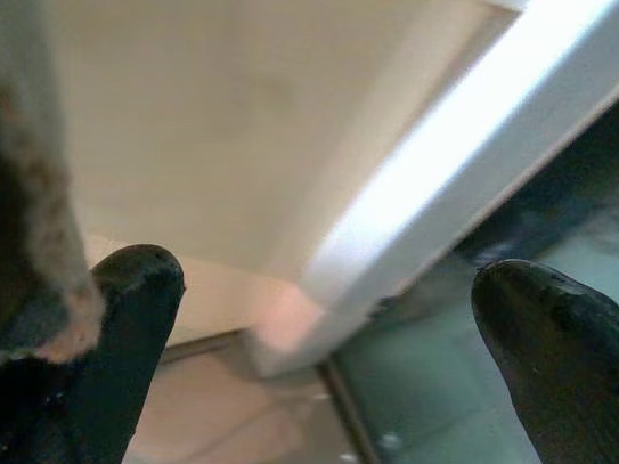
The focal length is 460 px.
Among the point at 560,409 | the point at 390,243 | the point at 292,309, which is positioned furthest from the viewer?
the point at 292,309

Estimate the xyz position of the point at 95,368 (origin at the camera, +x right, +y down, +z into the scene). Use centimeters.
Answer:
(-3.0, 1.9, 6.3)

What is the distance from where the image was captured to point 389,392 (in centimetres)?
87.4

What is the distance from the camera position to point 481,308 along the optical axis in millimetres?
102

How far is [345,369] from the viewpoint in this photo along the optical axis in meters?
0.956

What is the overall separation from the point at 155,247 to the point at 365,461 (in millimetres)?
911

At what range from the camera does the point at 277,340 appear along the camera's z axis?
852mm

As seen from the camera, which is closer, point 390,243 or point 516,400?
point 516,400

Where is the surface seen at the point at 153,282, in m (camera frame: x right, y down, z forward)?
(-0.028, 0.009, 0.083)

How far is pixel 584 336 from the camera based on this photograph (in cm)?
6.8

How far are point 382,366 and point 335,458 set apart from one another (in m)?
0.195

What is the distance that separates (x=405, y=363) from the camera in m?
0.870

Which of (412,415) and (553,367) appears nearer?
(553,367)

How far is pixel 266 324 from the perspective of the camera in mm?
878

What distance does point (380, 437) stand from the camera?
34.74 inches

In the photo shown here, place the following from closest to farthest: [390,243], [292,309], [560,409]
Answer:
1. [560,409]
2. [390,243]
3. [292,309]

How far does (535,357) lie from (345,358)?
2.977 ft

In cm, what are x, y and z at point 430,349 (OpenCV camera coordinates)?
(22.2, 21.5, 85.0)

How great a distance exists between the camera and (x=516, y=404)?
0.088m

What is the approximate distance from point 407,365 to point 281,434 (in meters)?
0.270

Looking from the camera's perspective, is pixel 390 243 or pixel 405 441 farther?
pixel 405 441

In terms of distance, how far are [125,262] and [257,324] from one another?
84.3 centimetres

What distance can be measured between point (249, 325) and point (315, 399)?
202 millimetres
